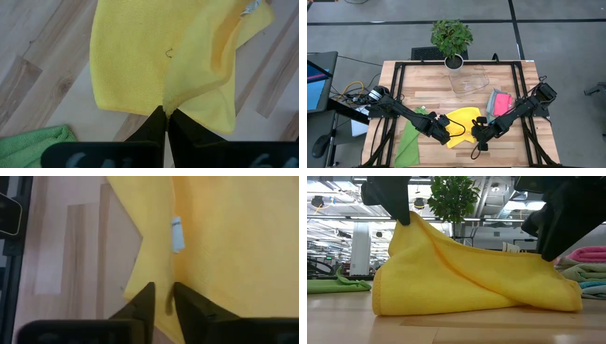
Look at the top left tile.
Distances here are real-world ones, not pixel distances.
distance from pixel [259, 45] to pixel [111, 86] is roughly 22.5 cm
From the viewpoint of this photo, pixel [103, 64] is 20.3 cm away.
The image puts pixel [245, 85] at a depth of 22.1 cm.
Measured from the camera, pixel [160, 121] is 7.8 cm away.
The camera sees pixel [118, 65] at a depth of 20.6 cm.
From the viewpoint of this photo, pixel [111, 86] is 20.3 cm away.
